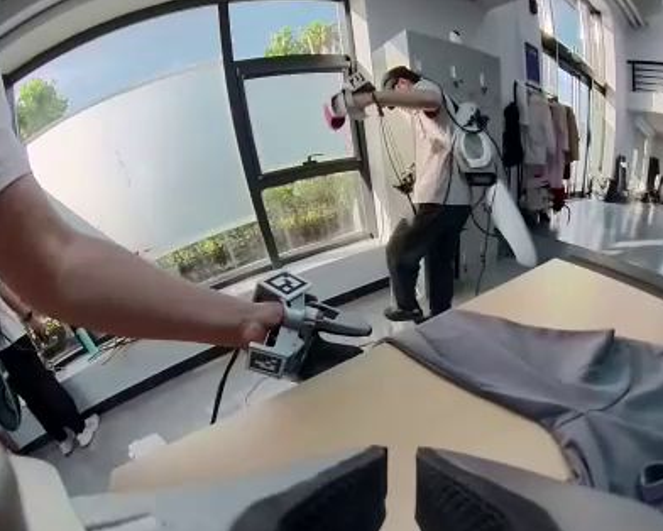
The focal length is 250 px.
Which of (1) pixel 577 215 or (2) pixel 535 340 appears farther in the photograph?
(1) pixel 577 215

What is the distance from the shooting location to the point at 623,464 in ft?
0.267

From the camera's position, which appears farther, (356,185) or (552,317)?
(356,185)

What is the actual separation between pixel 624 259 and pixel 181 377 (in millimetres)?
3692

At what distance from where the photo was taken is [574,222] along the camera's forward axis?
2279 millimetres

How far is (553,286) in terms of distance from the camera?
0.402m

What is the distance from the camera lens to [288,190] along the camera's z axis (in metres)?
2.126

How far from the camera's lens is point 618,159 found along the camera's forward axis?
341.1cm

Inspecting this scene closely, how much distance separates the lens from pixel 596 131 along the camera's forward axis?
3.308 m

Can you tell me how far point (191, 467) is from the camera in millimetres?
246

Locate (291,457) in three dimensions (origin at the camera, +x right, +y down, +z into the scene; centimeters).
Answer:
(-5.4, 20.1, 23.2)

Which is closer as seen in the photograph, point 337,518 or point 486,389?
point 337,518

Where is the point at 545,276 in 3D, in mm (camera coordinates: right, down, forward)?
(472, 3, 447)

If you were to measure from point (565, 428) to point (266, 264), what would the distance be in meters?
2.133

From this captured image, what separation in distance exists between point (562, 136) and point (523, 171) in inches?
24.76

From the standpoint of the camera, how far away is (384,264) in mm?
2216

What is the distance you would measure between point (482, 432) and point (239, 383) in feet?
5.426
